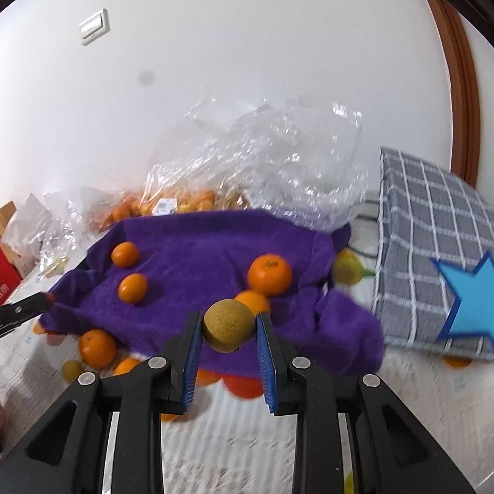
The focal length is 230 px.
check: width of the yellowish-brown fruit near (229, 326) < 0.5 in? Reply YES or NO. NO
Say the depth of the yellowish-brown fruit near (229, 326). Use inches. 4.1 in
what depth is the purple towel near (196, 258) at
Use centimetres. 30.6 cm
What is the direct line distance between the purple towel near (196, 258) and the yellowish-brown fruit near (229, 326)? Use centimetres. 20.8 cm
